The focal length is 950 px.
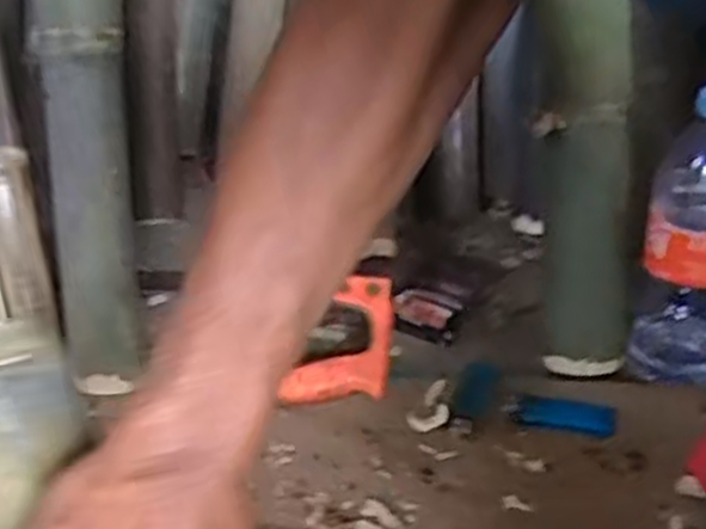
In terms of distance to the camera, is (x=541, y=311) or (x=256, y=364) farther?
(x=541, y=311)

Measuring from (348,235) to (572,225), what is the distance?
419 mm

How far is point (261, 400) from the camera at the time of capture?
1.165 ft

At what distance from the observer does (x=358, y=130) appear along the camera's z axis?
0.366 meters

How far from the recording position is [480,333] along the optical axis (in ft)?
2.766

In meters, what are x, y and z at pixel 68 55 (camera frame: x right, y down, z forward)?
(-0.210, -0.154, 0.691)

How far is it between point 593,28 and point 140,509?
0.494 meters

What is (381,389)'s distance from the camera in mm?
756

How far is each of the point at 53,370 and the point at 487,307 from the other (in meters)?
0.537

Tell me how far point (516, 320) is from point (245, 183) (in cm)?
54.3

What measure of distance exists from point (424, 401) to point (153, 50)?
500 millimetres

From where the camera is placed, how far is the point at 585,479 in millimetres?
692

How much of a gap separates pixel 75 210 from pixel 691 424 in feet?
1.599

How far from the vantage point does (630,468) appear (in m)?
0.702

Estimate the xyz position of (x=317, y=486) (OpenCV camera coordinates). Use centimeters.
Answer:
(-2.7, 16.2, 68.5)

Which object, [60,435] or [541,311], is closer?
[60,435]

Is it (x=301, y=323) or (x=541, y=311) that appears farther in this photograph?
(x=541, y=311)

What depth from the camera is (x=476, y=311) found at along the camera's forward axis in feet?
2.865

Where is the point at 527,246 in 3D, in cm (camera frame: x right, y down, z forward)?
(16.5, -1.6, 95.3)

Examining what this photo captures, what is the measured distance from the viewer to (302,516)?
0.668 m

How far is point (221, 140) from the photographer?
3.627 ft
